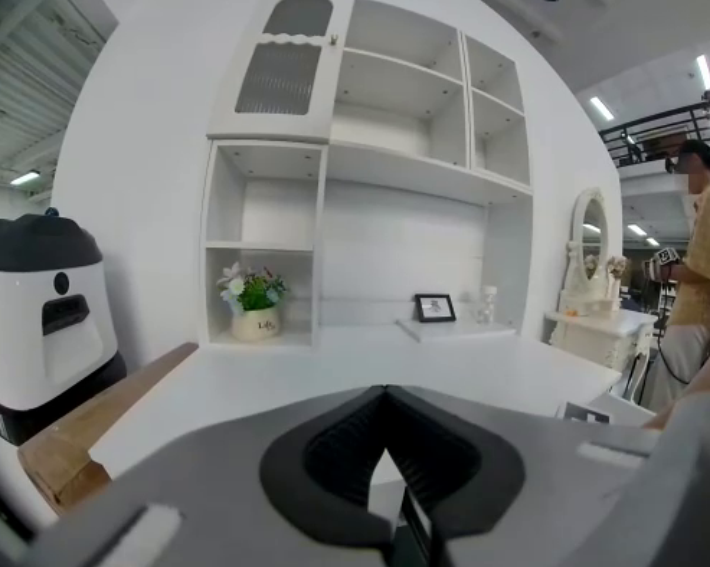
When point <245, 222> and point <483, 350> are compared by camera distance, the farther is point <245, 222>.
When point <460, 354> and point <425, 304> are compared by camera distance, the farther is point <425, 304>.
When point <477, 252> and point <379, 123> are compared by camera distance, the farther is point <477, 252>.
